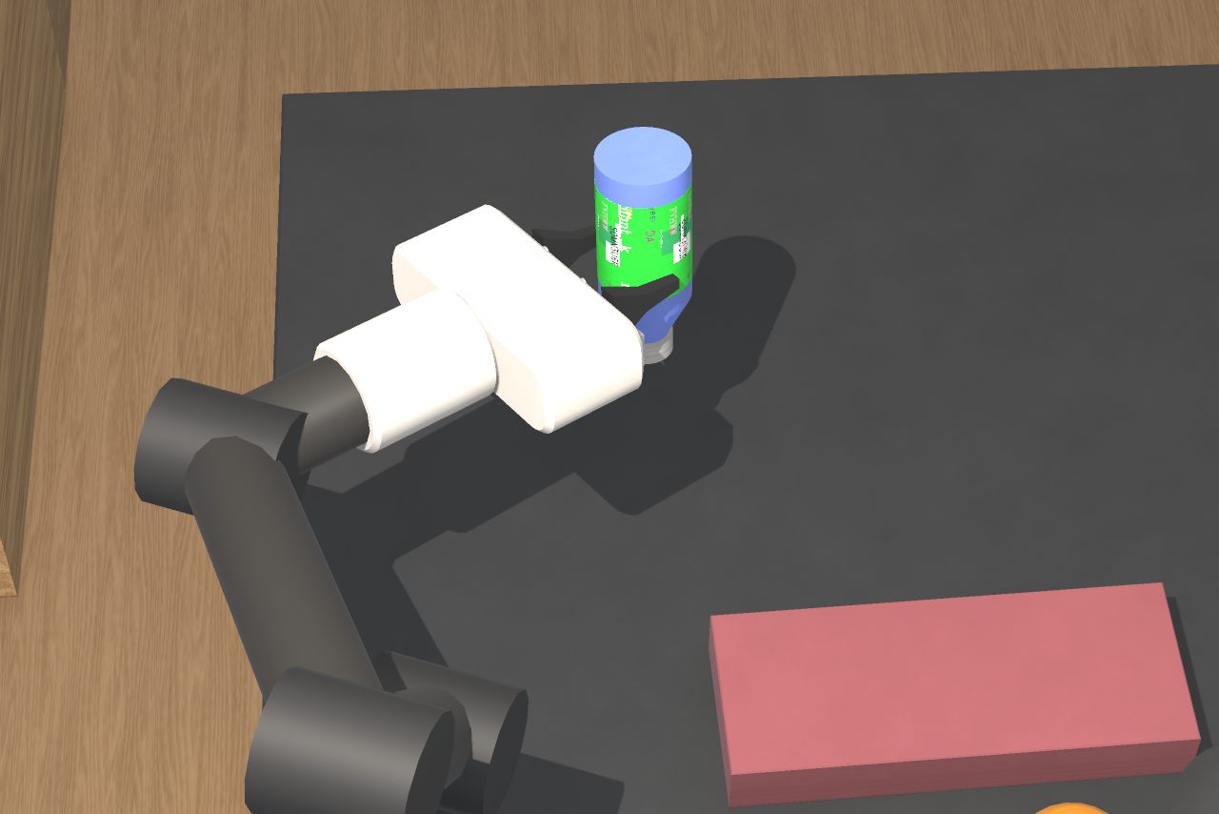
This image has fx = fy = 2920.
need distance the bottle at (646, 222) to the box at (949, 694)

0.3 m

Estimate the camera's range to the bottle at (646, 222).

1.5 m

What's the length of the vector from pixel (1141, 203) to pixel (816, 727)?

0.5 m

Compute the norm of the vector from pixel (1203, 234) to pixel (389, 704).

0.8 m

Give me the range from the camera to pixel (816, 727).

1.6 m

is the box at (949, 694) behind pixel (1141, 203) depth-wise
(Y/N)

N

